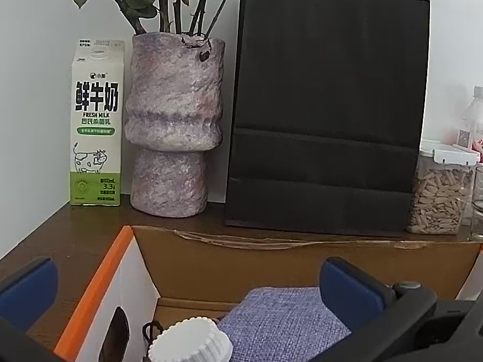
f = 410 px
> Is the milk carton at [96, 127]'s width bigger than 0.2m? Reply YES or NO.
NO
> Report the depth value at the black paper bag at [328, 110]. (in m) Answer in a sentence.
Relative to the camera, the black paper bag at [328, 110] sits at a depth of 0.502m.
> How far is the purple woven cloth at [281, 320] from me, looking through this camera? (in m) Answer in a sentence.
Measured from the camera, the purple woven cloth at [281, 320] is 0.211m away.
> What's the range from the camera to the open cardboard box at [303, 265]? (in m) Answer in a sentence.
The camera is separated from the open cardboard box at [303, 265] by 0.319m.
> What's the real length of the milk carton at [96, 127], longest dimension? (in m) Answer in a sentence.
The physical length of the milk carton at [96, 127] comes to roughly 0.234m.
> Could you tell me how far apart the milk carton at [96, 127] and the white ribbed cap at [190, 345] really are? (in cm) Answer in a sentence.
The segment joining the milk carton at [96, 127] and the white ribbed cap at [190, 345] has a length of 41.4cm.
